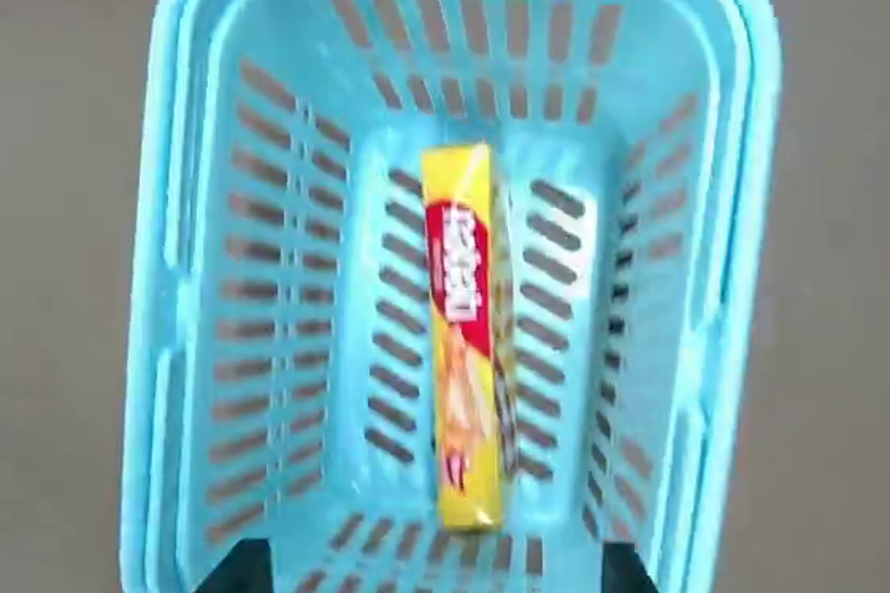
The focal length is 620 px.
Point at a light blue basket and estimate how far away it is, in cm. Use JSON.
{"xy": [200, 284], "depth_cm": 25.6}
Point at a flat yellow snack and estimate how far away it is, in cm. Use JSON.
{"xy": [462, 355], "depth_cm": 31.2}
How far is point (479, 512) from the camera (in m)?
0.317
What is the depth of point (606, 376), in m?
0.360
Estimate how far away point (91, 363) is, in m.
0.436
